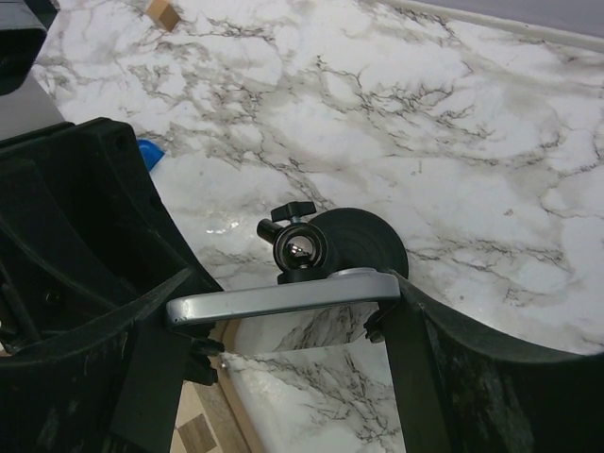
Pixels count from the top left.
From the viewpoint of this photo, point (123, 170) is 17.1 centimetres away.
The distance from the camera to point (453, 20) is 37.2 centimetres.
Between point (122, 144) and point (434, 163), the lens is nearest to point (122, 144).
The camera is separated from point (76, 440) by 7.1 centimetres.
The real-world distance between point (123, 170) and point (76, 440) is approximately 12.7 centimetres.
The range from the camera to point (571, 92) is 32.7 centimetres.
